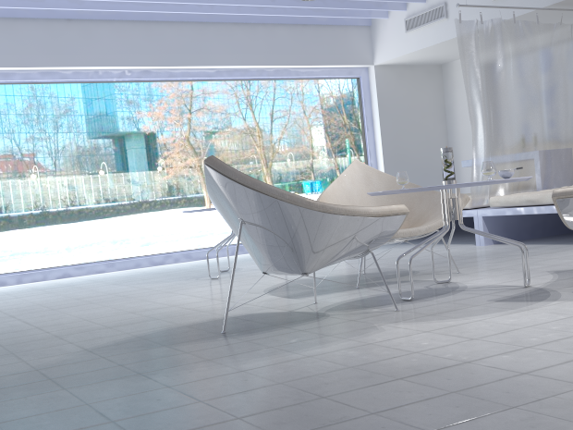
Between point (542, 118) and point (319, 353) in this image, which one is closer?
point (319, 353)

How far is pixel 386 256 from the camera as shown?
6.63m

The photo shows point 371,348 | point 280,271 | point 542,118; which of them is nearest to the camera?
point 371,348

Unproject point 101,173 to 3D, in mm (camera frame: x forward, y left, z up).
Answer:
(9937, 2192, 488)

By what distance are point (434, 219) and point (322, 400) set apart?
2.87m

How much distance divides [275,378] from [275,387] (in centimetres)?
11

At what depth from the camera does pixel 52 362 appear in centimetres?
324

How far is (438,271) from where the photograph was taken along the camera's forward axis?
5072 mm

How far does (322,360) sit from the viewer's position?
2697 mm

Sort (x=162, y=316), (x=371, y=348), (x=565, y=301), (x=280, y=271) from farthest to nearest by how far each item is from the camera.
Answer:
(x=162, y=316), (x=280, y=271), (x=565, y=301), (x=371, y=348)

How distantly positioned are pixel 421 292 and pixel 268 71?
547 cm

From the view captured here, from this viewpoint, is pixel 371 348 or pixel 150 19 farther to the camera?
pixel 150 19

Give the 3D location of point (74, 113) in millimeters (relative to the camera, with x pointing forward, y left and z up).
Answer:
(9822, 2466, 1179)

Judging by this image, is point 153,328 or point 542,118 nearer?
point 153,328

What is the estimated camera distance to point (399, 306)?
147 inches

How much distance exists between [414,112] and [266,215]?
6.75 meters

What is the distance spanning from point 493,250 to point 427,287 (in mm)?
2016

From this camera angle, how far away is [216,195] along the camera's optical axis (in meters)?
3.62

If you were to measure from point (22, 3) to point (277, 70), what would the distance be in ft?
9.26

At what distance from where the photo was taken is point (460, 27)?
6.69m

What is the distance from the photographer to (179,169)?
34.1 feet

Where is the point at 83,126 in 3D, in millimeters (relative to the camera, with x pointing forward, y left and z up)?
(9869, 2373, 1035)

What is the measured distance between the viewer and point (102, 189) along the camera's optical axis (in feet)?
32.6
